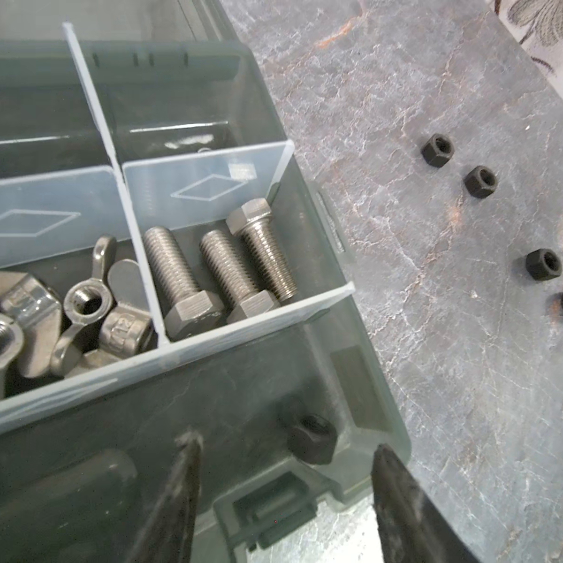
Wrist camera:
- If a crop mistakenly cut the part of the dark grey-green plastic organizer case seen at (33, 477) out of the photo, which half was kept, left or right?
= right
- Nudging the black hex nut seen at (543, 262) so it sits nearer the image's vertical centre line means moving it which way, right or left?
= left
